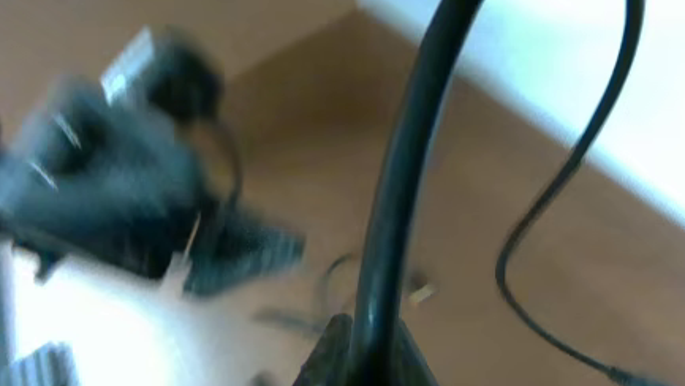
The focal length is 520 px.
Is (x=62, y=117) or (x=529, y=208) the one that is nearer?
(x=62, y=117)

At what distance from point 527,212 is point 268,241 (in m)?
0.436

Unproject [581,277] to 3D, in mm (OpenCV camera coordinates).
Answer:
(265, 94, 561)

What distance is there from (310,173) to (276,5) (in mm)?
359

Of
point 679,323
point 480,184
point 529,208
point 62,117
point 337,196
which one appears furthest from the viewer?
point 337,196

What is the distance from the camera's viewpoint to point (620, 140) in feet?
1.889

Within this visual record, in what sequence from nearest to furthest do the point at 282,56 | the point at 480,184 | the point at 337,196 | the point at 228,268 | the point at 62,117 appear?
1. the point at 62,117
2. the point at 228,268
3. the point at 480,184
4. the point at 337,196
5. the point at 282,56

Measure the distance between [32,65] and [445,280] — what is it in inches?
27.44

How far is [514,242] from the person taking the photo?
60.5 centimetres

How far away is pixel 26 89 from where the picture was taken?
822 millimetres

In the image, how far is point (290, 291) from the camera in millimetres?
660

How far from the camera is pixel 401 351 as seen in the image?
0.253 feet

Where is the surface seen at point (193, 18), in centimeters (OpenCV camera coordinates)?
(-25.1, -29.7, 86.5)

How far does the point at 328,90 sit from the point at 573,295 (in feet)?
1.622

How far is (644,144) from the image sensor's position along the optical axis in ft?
1.803

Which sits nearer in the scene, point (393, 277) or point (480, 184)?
point (393, 277)

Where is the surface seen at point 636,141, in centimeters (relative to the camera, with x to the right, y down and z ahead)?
(33.3, -5.8, 55.8)

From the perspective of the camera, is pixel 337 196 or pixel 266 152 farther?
pixel 266 152

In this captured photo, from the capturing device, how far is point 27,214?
20.8 centimetres

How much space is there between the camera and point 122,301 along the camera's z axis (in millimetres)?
733

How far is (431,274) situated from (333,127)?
29.7cm

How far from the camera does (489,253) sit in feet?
1.996

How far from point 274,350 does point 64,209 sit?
448mm
